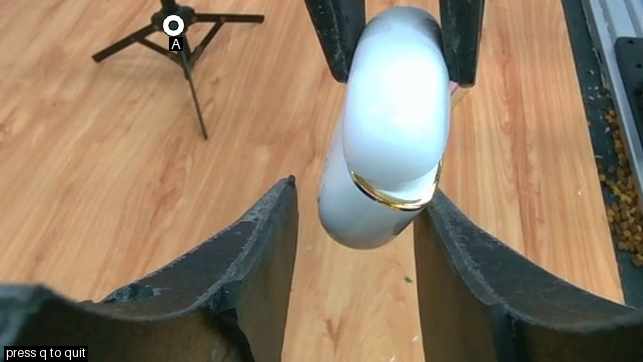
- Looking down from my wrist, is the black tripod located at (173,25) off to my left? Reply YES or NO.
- YES
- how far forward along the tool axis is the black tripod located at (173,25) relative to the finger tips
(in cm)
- 31.8 cm ahead.
